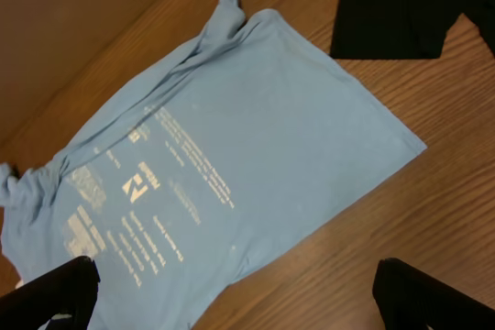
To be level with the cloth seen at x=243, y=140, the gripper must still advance 15 inches.
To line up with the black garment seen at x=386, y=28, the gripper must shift right.
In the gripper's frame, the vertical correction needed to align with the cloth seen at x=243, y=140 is 4 inches down.
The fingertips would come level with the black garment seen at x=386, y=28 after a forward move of 15 inches.
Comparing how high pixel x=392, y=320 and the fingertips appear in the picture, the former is lower.
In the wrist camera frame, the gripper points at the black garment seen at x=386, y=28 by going up.
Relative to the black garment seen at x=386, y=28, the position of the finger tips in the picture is lower.
